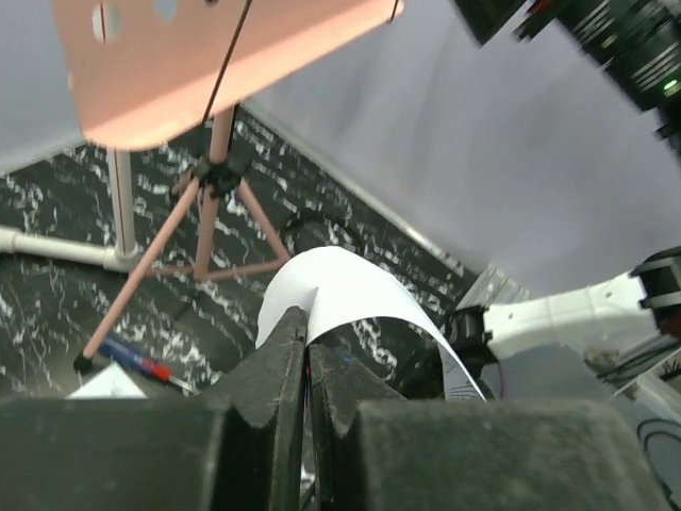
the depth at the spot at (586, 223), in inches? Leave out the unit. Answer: 32
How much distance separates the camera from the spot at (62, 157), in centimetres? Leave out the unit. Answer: 80
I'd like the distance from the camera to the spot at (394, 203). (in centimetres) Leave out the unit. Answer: 100
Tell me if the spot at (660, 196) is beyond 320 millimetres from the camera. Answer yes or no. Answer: Yes.
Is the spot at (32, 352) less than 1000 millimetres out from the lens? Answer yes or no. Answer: Yes.
